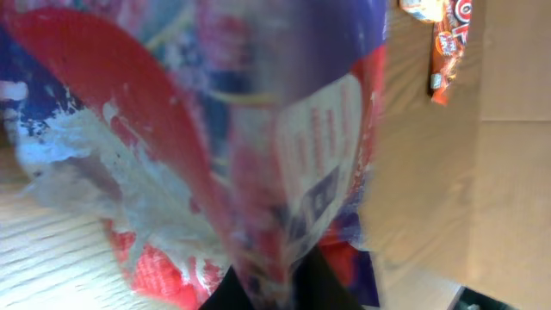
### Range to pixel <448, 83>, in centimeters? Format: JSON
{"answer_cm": 40.9}

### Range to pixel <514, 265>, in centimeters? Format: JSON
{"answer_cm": 58.7}

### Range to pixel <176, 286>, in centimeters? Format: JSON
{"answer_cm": 15.6}

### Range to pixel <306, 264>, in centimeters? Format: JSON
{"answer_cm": 7.0}

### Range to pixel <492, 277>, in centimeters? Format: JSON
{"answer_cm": 61.8}

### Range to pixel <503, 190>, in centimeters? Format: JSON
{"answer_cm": 58.0}

